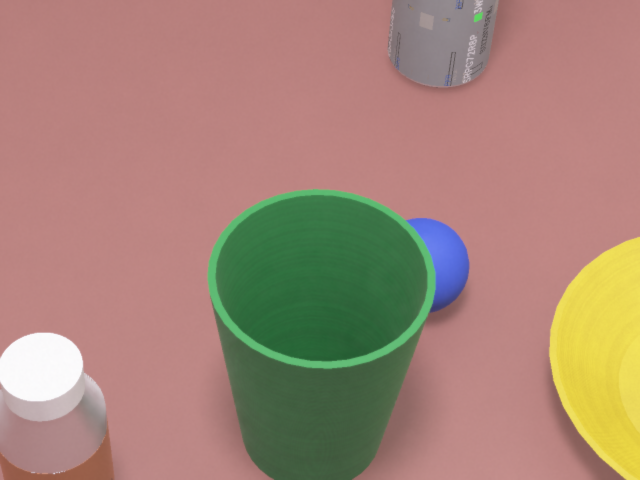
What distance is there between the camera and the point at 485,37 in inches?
30.08

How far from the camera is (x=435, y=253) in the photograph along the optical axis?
66.0 cm

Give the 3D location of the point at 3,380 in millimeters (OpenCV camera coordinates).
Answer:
(-113, 50, 543)

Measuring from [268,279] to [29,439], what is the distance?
119 millimetres

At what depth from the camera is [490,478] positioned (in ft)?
2.086

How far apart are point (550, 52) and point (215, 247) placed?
299 millimetres

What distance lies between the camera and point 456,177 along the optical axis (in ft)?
2.441

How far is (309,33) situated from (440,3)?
0.095m

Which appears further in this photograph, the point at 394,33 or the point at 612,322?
the point at 394,33

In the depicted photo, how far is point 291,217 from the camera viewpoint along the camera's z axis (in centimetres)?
59.8

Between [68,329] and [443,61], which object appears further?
[443,61]

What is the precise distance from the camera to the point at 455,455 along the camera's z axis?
64.2 centimetres

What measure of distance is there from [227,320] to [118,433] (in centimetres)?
11.7

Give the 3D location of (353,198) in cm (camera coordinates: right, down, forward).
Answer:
(1.3, -1.6, 59.2)

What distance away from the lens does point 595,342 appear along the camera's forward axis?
66.9 centimetres

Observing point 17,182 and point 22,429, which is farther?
point 17,182

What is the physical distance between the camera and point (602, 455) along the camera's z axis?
61.6cm

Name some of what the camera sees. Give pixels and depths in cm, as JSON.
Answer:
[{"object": "cup", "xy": [318, 308], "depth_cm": 63.5}]
